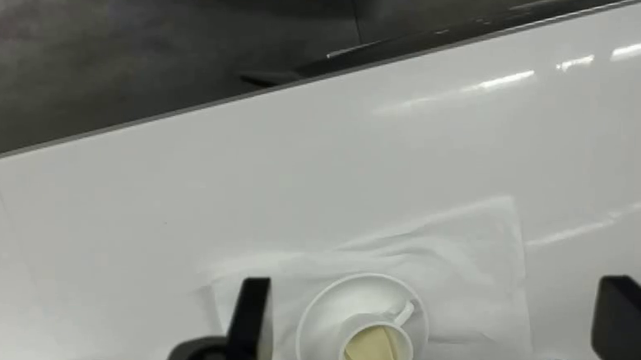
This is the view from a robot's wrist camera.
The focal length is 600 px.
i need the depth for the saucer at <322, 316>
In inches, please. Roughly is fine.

20

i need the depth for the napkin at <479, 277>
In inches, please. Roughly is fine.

21

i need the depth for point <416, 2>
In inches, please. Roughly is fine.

52

